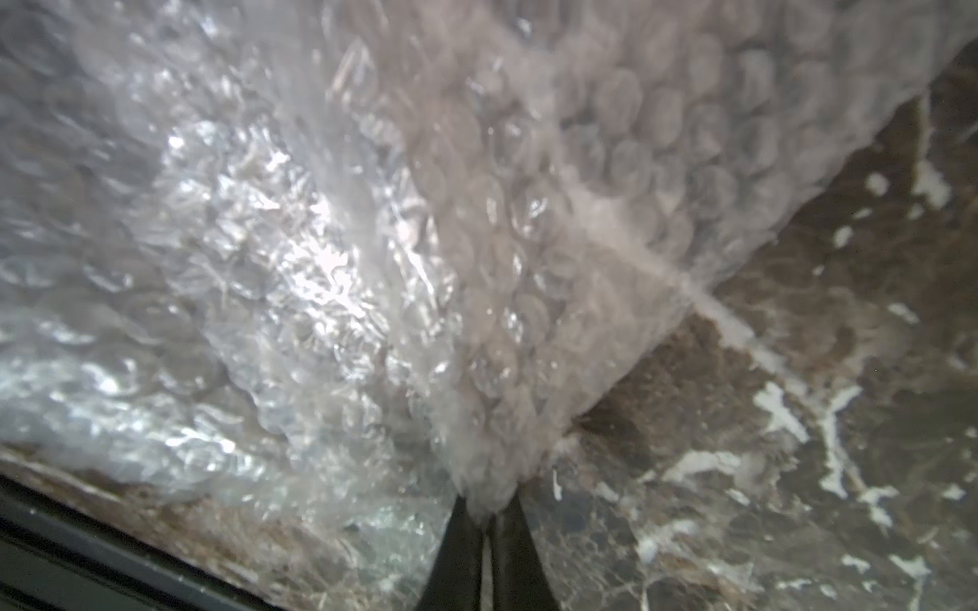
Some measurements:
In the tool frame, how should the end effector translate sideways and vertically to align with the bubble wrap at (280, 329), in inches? It's 1.9 inches to the left and 1.9 inches up in the gripper's frame.
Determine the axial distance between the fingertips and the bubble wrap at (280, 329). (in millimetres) 6 millimetres in the pointing direction.
